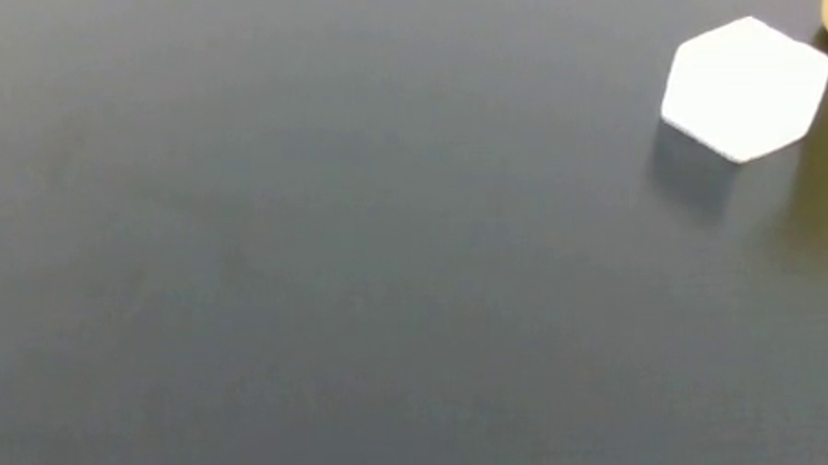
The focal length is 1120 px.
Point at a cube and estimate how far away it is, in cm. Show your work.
Location: (747, 83)
Edges: (676, 55), (810, 124)
Size in pixels = √((810 − 676)² + (124 − 55)²) = 151 px
Physical size ≈ 4.7 cm
Distance from the camera = focal length × physical size ÷ size in pixels = 1120 × 4.7 ÷ 151 = 34.9 cm
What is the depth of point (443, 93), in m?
0.377
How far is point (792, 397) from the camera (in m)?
0.267
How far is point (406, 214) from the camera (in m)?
0.321
